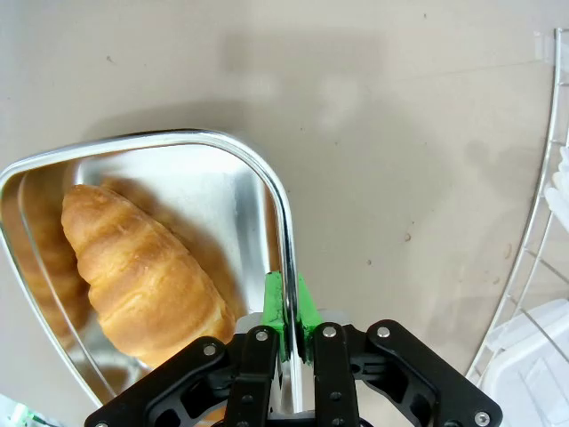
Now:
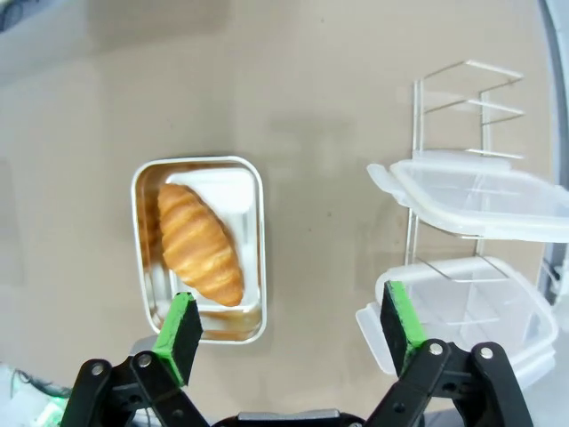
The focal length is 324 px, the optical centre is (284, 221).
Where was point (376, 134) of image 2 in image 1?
[504, 103]
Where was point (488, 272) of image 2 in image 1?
out of view
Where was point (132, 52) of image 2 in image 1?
out of view
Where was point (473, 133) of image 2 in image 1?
out of view
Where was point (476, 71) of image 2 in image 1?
out of view
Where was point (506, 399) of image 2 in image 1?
on the gripper
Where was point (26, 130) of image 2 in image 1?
out of view
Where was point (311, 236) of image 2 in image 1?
[371, 272]
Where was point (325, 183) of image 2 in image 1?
[411, 183]
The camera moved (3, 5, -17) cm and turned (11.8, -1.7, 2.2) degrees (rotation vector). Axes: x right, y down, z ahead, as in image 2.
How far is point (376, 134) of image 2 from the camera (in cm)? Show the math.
In image 1: (504, 103)
Lens distortion: too large to triangulate
Depth by eye ≈ 32.1 cm
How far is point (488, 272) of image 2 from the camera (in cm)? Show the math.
In image 1: out of view, so can't triangulate
Depth by eye ≈ 32.0 cm
